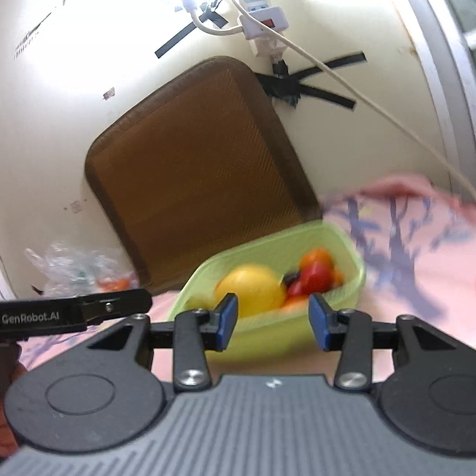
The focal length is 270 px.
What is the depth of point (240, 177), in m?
0.445
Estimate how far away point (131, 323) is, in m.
0.081
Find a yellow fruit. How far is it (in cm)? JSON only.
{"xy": [259, 290], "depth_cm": 21.7}
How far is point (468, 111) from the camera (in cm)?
34.5
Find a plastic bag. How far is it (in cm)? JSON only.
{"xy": [73, 271], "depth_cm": 49.5}
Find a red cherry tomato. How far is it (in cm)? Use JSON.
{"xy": [318, 276], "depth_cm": 23.0}
